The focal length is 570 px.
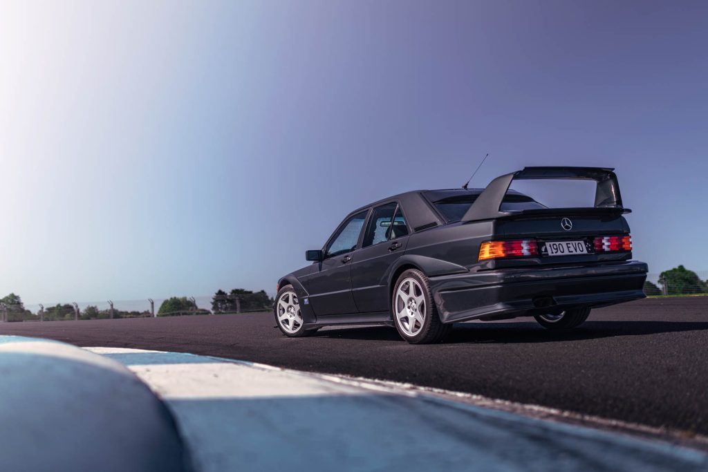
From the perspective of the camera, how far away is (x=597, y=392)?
2.61 meters

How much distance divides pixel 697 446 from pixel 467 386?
1.24 m

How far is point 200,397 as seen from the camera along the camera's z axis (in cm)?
212

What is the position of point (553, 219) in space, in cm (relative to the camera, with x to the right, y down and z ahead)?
(176, -15, 504)

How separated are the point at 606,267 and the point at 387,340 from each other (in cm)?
229

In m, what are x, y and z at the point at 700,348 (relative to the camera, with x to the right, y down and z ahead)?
(2.54, 0.83, 4.19)

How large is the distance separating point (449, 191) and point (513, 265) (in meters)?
1.45

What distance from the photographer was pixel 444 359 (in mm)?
4020

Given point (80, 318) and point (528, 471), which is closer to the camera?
point (528, 471)

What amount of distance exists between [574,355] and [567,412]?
196 cm

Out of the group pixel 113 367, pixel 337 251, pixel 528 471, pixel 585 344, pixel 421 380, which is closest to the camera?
pixel 528 471

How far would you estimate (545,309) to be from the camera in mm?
4949

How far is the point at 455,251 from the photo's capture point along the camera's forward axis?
5055mm

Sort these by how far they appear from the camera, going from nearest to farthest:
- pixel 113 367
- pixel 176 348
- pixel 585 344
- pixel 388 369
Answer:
pixel 113 367 → pixel 388 369 → pixel 585 344 → pixel 176 348

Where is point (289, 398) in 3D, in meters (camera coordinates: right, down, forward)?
(-0.24, 0.60, 2.10)

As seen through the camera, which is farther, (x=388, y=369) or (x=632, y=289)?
(x=632, y=289)

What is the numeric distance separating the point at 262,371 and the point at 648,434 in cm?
170

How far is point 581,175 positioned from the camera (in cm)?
554

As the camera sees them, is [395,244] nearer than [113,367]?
No

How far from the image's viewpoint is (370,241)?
652cm

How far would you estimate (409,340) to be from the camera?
548cm

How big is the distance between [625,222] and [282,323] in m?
4.62

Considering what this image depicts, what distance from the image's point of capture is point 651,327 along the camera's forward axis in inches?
237
